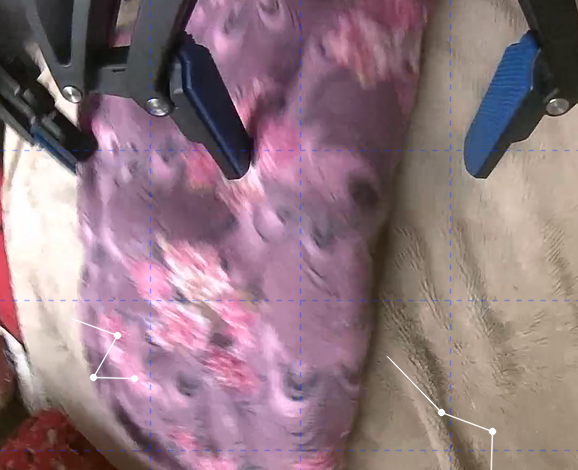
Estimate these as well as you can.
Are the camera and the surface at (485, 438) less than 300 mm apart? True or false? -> true
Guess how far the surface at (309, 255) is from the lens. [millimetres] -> 100 mm
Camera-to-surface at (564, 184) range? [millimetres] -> 83 mm
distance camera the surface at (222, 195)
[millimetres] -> 122 mm
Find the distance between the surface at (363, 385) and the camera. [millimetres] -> 132 mm
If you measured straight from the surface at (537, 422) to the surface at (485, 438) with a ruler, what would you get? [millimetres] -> 26 mm
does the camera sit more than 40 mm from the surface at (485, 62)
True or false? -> true
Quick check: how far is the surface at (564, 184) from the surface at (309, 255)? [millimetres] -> 92 mm
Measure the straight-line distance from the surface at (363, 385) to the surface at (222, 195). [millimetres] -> 99 mm
